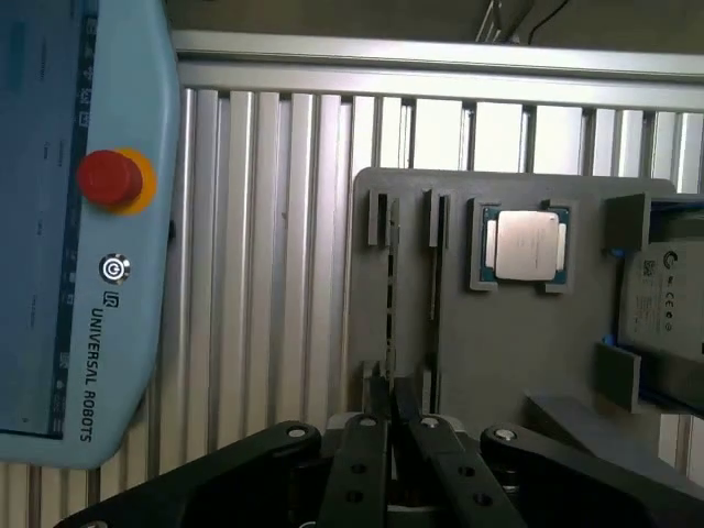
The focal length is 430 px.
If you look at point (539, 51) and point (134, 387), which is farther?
point (539, 51)

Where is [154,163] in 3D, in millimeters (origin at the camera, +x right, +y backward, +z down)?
(-110, -242, -59)

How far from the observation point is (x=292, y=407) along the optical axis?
0.29 m

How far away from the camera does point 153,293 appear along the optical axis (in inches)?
9.74

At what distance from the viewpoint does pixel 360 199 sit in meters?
0.28

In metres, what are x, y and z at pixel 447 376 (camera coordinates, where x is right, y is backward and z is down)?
(0.062, -0.281, 0.070)

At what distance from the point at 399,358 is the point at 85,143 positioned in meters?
0.23

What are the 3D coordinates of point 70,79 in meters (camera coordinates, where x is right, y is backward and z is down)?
(-0.158, -0.242, -0.107)

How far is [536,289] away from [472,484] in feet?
0.73

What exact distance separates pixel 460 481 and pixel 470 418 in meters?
0.22

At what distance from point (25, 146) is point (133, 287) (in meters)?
0.10

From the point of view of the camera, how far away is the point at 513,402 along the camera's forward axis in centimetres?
28.1

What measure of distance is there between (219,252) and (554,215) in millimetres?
214

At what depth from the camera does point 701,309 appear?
0.21 metres

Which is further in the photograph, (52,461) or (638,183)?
(638,183)

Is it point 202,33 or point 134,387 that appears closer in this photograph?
point 134,387

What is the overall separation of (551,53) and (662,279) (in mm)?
158

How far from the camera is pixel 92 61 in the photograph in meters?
0.24

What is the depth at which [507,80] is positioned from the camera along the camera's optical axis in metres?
0.28

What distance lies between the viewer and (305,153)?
28.4 centimetres

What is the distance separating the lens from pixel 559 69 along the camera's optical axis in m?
0.28
